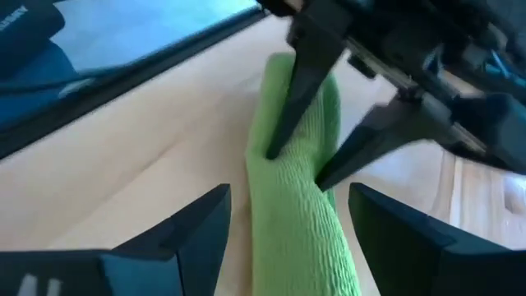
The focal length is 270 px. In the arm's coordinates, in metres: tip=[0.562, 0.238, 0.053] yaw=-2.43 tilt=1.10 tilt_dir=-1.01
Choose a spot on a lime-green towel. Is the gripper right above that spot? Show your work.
Lime-green towel: pixel (288, 193)
Where the gripper would land: (262, 236)
Error right in the picture ~ 0.011 m
Error up in the picture ~ 0.020 m
Picture right, in the arm's axes = (cos(yaw), sin(yaw)) = (cos(-2.43), sin(-2.43)) = (-0.757, -0.653)
Picture up, in the arm's axes = (-sin(yaw), cos(yaw)) = (0.653, -0.757)
Move = error right * picture right + error up * picture up = 0.011 * (-0.757, -0.653) + 0.020 * (0.653, -0.757) = (0.005, -0.022) m
Goal = tip + move = (0.562, 0.238) + (0.005, -0.022) = (0.567, 0.216) m
Distance to move = sqrt(0.005**2 + (-0.022)**2) = 0.023 m
Lined up (within 0.02 m)? 0.023 >= 0.02, so no
